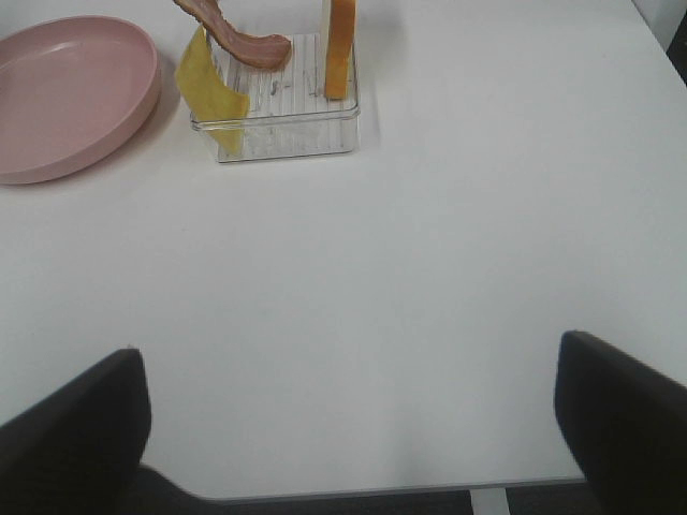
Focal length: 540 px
Input: How far from the camera would you say the spot at pixel (685, 318) is?
Output: About 341 millimeters.
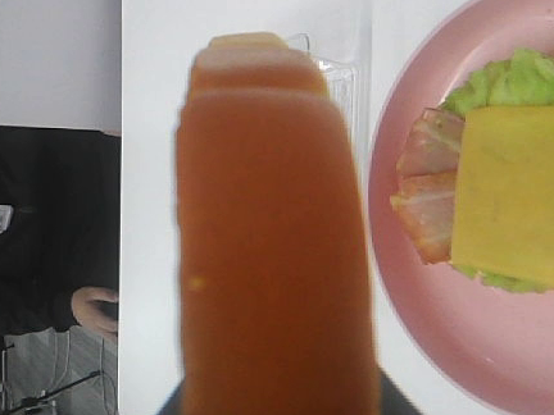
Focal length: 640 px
Input: How far from the camera would you say the spot at pixel (46, 299) is?
Output: About 1285 millimeters.
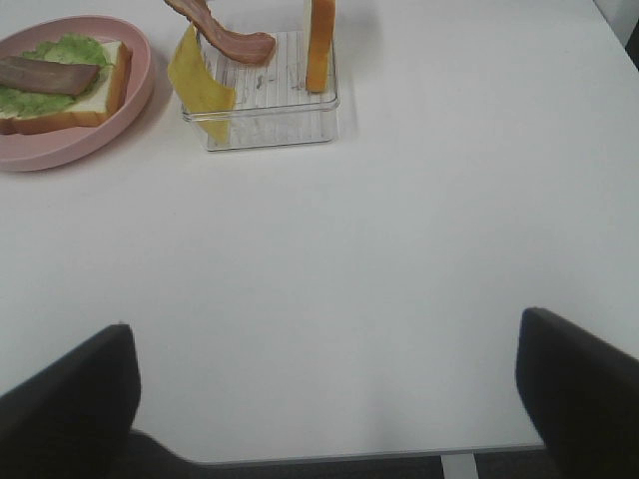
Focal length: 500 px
Input: How far from the camera would you say the spot at pixel (294, 79) is?
Output: About 500 millimeters.
